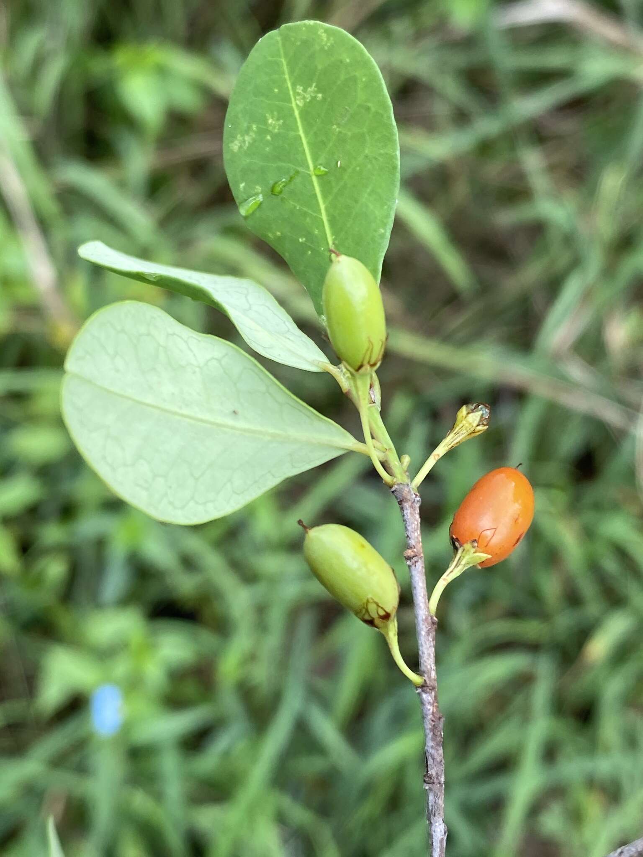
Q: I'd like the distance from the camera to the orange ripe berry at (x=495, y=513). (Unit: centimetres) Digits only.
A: 12.2
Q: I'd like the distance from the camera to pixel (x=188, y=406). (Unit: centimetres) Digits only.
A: 11.1
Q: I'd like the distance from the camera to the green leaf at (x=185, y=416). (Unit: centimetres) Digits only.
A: 11.1
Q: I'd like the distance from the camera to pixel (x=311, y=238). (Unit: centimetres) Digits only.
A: 12.2
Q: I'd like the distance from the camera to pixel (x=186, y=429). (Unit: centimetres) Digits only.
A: 11.1
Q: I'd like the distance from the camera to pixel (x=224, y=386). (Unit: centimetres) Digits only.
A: 11.4
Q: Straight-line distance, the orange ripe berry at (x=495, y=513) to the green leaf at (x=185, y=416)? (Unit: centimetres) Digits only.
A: 3.5
